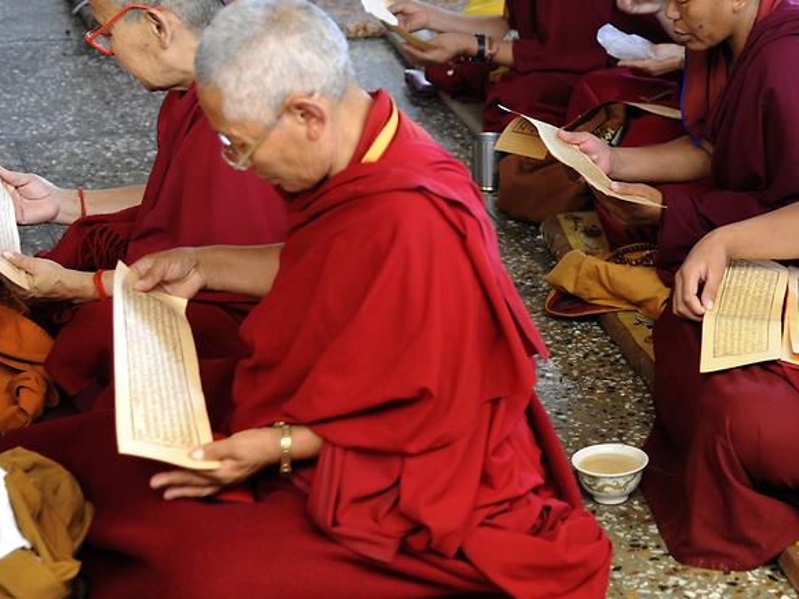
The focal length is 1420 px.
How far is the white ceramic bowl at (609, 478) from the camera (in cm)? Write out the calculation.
Edges: (571, 463), (648, 463)
Actual size ≈ 17.7 cm
Apparent size = 648 - 571 = 77 px
Depth = focal length × actual size / apparent size = 1420 × 17.7 / 77 = 326.4 cm
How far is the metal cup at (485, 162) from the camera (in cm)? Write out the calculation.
Edges: (486, 131), (483, 191)
Actual size ≈ 21.9 cm
Apparent size = √((486 - 483)² + (191 - 131)²) = 60 px
Depth = focal length × actual size / apparent size = 1420 × 21.9 / 60 = 518.3 cm
